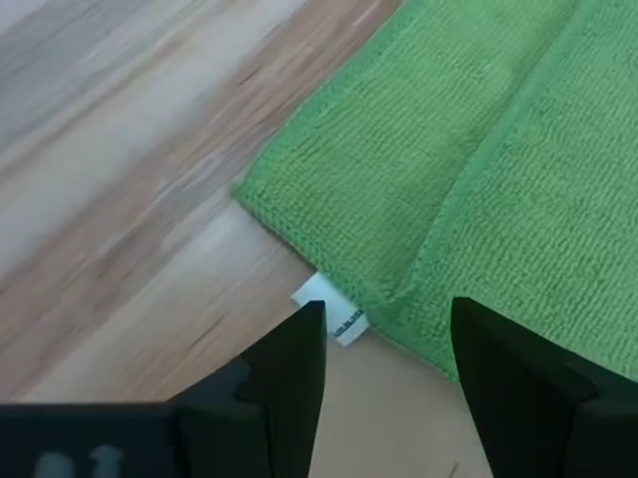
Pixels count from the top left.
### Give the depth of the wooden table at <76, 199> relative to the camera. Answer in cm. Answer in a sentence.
Along the camera's viewing axis, the wooden table at <76, 199> is 12.6 centimetres out.

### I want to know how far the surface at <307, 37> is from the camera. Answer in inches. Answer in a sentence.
In camera coordinates, the surface at <307, 37> has a depth of 5.5 inches.

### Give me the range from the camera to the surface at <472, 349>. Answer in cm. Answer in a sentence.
The surface at <472, 349> is at a depth of 8.8 centimetres.

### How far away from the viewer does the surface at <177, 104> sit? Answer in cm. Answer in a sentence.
The surface at <177, 104> lies at roughly 13.3 centimetres from the camera.

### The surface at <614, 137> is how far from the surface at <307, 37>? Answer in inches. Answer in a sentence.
The distance of the surface at <307, 37> from the surface at <614, 137> is about 4.2 inches.

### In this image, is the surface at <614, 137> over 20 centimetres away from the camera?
No

